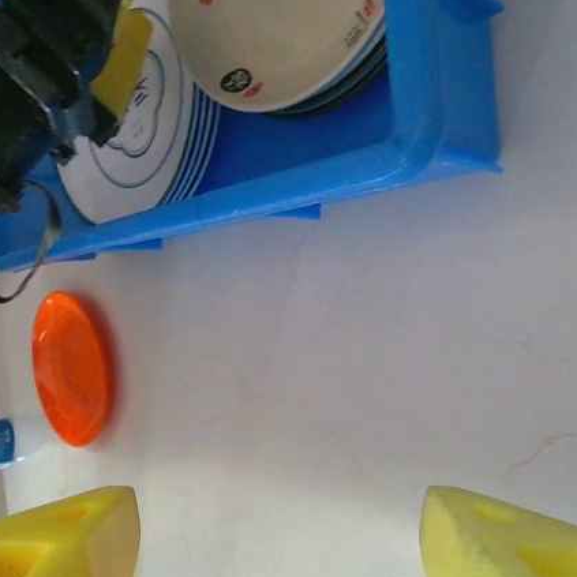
(1) In a selfie-style mirrored version of this photo, is the blue bin at pixel column 422, row 124 on the left side?
Solution: yes
(2) Suppose a toy car drives from the blue bin at pixel column 422, row 124 straight to the photo's left side. Does it have to cross the middle of the photo?
Solution: yes
